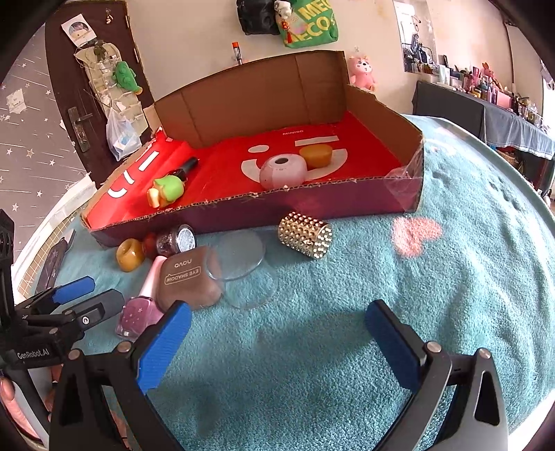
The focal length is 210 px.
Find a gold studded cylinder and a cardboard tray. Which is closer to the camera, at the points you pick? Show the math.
Gold studded cylinder: at (307, 235), depth ≈ 13.4 cm
Cardboard tray: at (293, 93), depth ≈ 29.3 cm
Comparison: 13.4 < 29.3
Closer: gold studded cylinder
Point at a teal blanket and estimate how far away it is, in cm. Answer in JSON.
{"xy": [291, 373], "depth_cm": 9.5}
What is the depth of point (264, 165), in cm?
20.1
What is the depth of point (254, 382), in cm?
9.4
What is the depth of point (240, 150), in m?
0.311
